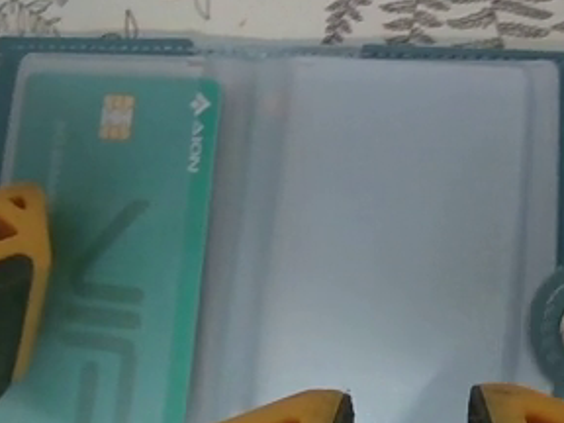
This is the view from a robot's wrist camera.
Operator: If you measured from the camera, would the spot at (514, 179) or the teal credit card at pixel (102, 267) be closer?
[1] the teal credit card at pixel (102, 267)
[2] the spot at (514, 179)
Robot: [2] the spot at (514, 179)
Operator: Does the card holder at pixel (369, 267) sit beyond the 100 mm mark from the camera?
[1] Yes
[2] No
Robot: [1] Yes
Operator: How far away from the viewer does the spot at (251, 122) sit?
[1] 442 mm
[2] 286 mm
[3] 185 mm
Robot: [3] 185 mm
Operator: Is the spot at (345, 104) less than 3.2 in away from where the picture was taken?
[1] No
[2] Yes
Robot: [1] No
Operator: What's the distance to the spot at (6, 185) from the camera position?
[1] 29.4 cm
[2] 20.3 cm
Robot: [2] 20.3 cm
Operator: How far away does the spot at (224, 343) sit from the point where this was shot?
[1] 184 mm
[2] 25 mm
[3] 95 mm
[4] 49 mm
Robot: [1] 184 mm
